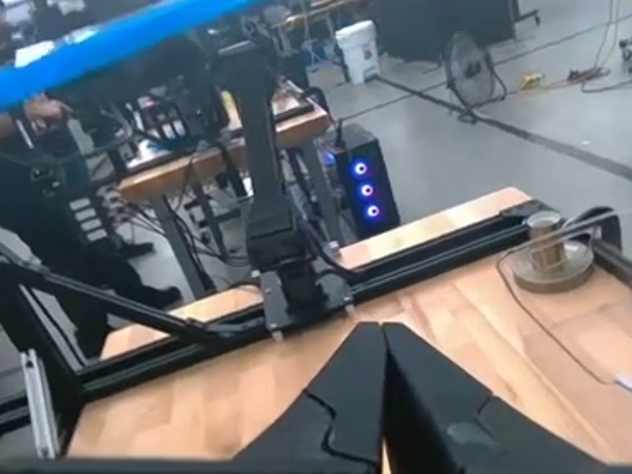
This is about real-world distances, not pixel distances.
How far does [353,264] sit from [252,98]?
30.8 cm

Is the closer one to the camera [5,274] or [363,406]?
[363,406]

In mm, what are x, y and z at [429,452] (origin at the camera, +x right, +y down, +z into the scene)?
(14, 27, 69)

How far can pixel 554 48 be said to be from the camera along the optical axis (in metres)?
4.984

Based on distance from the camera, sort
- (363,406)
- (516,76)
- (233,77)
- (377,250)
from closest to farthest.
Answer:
(363,406) < (233,77) < (377,250) < (516,76)

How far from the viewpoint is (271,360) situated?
74.1 cm

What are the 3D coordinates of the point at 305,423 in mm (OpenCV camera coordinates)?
(-1, 22, 64)

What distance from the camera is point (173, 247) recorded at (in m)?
2.155

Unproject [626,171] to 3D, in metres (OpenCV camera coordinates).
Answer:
(1.594, -0.334, 2.806)

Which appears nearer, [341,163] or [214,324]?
[214,324]

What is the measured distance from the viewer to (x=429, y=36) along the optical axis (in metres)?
5.249

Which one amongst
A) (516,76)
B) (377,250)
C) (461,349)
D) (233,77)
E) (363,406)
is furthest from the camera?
(516,76)

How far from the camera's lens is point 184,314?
0.935 metres

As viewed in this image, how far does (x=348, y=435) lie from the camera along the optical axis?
61 millimetres

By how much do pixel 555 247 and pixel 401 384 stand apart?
67.5cm

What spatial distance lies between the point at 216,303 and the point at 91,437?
0.295 metres

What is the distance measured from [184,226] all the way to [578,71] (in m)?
3.584

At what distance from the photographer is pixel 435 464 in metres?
0.067

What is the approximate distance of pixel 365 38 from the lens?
556.3 cm

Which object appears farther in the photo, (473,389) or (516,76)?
(516,76)

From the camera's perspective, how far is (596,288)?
2.153 feet

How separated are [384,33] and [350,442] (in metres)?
5.747

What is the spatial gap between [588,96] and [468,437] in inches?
177.09
